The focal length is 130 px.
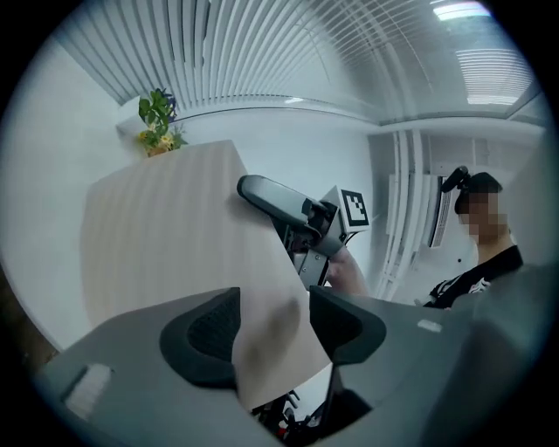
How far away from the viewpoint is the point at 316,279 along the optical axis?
0.149m

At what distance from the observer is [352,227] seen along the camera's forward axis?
0.150 meters

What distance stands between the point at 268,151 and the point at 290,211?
0.824 metres

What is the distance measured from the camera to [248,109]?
44.6cm

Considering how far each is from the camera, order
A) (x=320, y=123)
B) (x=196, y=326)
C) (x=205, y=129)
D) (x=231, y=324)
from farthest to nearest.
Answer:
(x=320, y=123) > (x=205, y=129) > (x=231, y=324) > (x=196, y=326)

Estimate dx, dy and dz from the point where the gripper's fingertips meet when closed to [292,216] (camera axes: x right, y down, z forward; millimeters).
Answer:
(3, -58, 20)

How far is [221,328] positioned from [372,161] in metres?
1.929

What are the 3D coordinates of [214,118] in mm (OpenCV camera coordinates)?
(-277, -431, 426)

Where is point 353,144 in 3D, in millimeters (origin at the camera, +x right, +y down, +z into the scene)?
(742, -799, 1141)

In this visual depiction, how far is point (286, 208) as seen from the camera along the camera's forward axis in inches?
5.07

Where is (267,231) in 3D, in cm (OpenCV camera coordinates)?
(-1.4, 1.0, 13.2)

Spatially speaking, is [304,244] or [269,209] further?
[304,244]

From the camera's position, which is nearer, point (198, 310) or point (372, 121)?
point (198, 310)

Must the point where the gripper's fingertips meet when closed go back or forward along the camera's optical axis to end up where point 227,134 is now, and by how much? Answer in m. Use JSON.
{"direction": "forward", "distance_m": 0.522}

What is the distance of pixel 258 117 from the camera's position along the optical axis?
0.534 meters

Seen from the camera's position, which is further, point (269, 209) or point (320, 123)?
point (320, 123)

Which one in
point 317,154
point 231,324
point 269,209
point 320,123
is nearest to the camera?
point 231,324

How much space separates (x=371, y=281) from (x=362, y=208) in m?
2.781

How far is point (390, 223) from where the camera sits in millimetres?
1551

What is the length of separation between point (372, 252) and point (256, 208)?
2403 millimetres

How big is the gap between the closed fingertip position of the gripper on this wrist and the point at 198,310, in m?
0.075

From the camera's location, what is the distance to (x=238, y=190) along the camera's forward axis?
0.398 feet

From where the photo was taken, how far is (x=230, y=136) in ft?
2.185

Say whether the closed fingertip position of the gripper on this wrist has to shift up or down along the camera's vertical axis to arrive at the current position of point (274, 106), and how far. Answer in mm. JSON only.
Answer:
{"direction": "up", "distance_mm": 576}

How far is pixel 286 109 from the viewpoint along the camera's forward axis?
0.520 metres

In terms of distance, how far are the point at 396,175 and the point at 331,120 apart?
1.156 m

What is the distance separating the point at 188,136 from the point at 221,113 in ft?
0.706
